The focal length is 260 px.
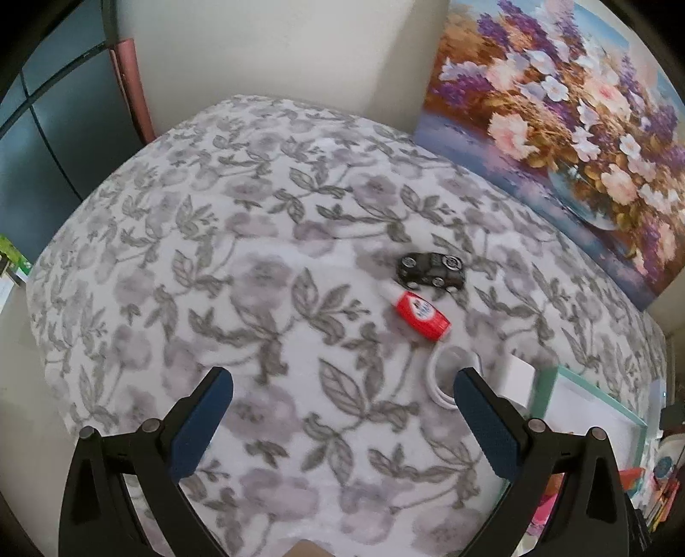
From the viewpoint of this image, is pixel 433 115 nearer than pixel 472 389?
No

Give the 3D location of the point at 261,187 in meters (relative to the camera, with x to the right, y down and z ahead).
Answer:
(-0.107, -0.142, 0.319)

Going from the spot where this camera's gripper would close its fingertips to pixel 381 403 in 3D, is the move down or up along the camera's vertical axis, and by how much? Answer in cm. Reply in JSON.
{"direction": "down", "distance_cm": 5.7}

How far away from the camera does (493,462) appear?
0.066 metres

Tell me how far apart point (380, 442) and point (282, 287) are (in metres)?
0.168

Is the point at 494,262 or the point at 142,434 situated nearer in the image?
the point at 142,434

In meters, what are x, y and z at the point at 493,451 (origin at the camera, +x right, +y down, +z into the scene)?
(0.052, 0.054, 0.067)

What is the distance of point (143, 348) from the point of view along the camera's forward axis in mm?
210

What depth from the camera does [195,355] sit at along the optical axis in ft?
0.700

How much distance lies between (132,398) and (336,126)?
1.659ft

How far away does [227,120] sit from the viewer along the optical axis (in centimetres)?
42.9

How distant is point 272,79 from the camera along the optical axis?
476 mm

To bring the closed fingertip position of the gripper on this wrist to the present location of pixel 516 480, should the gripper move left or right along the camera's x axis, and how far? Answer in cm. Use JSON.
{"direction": "right", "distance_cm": 4.4}

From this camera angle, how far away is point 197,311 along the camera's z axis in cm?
23.4

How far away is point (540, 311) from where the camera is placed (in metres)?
0.251

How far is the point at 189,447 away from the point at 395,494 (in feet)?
0.598

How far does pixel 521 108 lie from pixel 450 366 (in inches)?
14.91

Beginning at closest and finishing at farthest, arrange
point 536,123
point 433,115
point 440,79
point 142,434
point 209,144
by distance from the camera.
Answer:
1. point 142,434
2. point 536,123
3. point 440,79
4. point 433,115
5. point 209,144

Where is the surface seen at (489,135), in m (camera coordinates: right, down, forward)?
(0.233, -0.248, 0.307)

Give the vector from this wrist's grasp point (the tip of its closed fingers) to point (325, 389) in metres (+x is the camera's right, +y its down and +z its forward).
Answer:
(-0.013, 0.044, 0.079)

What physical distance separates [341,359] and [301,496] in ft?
0.414

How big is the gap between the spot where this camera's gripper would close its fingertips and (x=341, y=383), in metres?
0.092

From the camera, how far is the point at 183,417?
0.067 meters

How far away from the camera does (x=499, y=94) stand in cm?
24.9

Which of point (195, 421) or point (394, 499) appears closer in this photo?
point (195, 421)

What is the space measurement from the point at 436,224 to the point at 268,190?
0.219 meters

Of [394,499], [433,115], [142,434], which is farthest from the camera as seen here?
[433,115]
